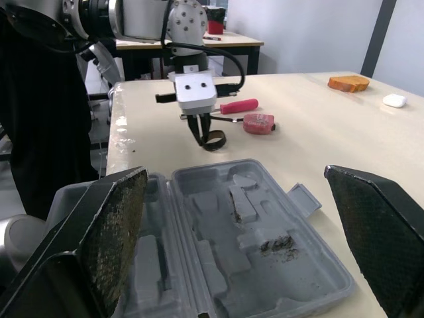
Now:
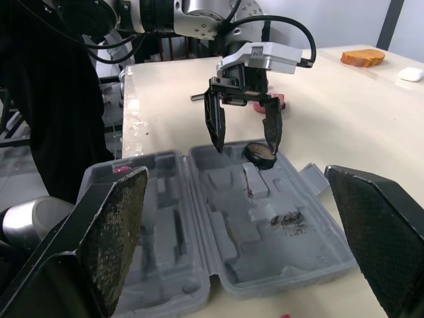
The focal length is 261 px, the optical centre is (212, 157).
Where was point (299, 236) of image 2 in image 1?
[291, 262]
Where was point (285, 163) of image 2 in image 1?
[272, 184]
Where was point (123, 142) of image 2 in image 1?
[108, 159]
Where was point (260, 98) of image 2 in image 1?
moved
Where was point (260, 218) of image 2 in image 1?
[250, 244]
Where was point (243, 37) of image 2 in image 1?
moved
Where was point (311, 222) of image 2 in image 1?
[303, 246]
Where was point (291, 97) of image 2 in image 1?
[280, 119]
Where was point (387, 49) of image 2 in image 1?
[371, 76]
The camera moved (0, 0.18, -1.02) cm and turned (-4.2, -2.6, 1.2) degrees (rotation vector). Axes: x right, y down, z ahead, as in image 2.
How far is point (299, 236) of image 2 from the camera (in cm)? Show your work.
Same point in image 1: (291, 262)
Lens distortion: small
Without the rotation = (291, 262) rotated by (4.2, 2.6, -1.2) degrees = (304, 240)
Shift in x = 304 − 299 = 5 px, too small to triangulate
Depth ≈ 24.2 cm
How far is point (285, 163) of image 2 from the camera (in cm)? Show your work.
Same point in image 1: (272, 184)
Lens distortion: small
Without the rotation = (272, 184) rotated by (4.2, 2.6, -1.2) degrees = (285, 164)
Shift in y = 164 − 163 = 1 px, too small to triangulate
Depth ≈ 31.6 cm
